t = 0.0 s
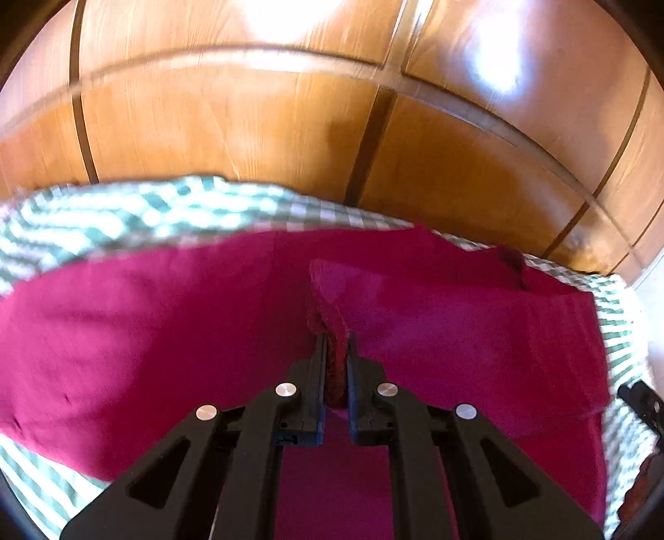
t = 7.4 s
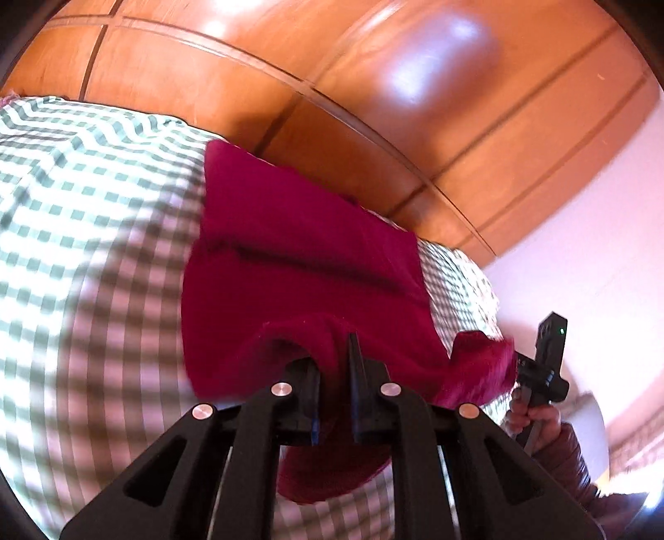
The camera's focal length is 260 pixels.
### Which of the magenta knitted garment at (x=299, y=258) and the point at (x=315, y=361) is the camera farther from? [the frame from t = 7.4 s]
Of the magenta knitted garment at (x=299, y=258) and the point at (x=315, y=361), the more remote from the camera is the magenta knitted garment at (x=299, y=258).

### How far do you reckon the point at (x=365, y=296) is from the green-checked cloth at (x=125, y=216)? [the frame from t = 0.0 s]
The Euclidean distance from the point at (x=365, y=296) to the green-checked cloth at (x=125, y=216) measures 220 millimeters.

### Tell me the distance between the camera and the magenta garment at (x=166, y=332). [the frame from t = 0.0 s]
The magenta garment at (x=166, y=332) has a depth from the camera of 115 millimeters.

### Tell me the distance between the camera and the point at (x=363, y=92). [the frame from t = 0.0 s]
The camera sees the point at (x=363, y=92) at a depth of 180 millimeters.

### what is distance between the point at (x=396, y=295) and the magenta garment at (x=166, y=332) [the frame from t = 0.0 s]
Straight-line distance, the point at (x=396, y=295) to the magenta garment at (x=166, y=332): 134 millimeters.

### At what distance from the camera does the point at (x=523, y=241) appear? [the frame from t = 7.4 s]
The distance between the lens and the point at (x=523, y=241) is 913 millimeters.

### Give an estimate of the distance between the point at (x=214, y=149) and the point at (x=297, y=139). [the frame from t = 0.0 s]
The actual distance between the point at (x=214, y=149) and the point at (x=297, y=139) is close to 88 millimeters.

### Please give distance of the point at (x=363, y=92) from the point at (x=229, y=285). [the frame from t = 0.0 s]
From the point at (x=363, y=92) to the point at (x=229, y=285) it is 194 millimeters.

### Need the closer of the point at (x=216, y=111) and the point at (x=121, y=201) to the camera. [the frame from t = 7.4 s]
For the point at (x=216, y=111) versus the point at (x=121, y=201), closer to the camera is the point at (x=121, y=201).

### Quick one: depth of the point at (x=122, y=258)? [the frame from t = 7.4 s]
From where the picture was taken, the point at (x=122, y=258) is about 157 millimeters away.

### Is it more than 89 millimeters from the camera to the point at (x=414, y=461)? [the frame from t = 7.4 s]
no

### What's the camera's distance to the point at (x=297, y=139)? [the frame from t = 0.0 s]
The camera's distance to the point at (x=297, y=139) comes out to 217 millimeters.

